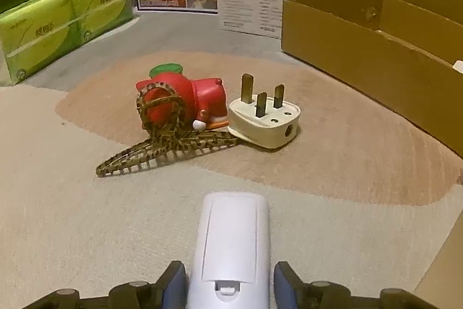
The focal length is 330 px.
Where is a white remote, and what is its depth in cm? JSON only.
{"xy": [228, 276], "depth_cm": 14.0}
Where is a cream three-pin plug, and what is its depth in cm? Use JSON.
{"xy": [266, 121], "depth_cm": 22.7}
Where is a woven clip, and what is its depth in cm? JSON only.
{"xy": [163, 147], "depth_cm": 22.9}
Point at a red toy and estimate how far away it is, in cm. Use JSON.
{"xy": [191, 94], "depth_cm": 24.3}
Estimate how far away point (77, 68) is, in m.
0.37
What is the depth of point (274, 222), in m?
0.19
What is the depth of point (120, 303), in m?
0.09
